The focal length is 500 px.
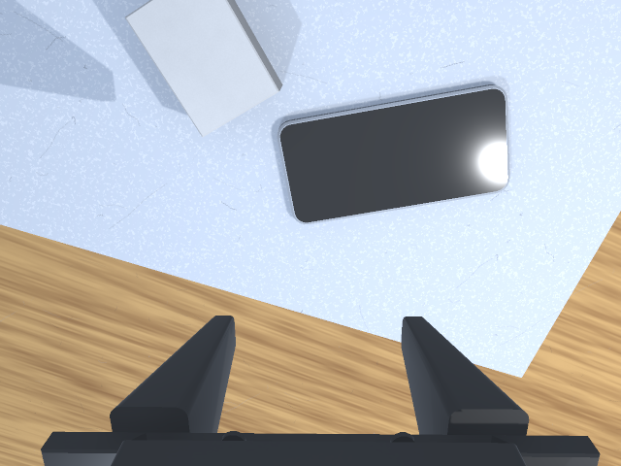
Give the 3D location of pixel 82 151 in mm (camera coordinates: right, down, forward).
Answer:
(-151, -54, 334)

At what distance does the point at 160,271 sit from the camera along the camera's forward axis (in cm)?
36.6

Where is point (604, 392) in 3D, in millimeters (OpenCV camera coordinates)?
(238, 129, 409)

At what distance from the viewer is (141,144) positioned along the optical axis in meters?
0.332

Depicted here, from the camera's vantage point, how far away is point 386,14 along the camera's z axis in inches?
11.97

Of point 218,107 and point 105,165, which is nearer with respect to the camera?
point 218,107

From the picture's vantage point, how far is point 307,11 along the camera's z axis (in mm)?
303

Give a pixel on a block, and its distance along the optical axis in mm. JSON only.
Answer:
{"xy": [206, 57], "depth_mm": 272}

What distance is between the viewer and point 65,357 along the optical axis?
394mm

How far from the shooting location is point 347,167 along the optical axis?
0.330m

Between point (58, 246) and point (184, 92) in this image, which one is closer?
point (184, 92)

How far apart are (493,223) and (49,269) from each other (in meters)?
0.320

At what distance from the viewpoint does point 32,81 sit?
0.317 m

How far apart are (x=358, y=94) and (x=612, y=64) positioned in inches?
6.28

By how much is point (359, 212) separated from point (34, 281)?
0.795ft

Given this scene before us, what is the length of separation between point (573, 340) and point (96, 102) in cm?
38.5

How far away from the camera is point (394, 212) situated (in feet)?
1.148

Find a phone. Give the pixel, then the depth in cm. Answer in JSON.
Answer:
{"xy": [396, 154], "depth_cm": 32.7}

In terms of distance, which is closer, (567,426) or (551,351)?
(551,351)
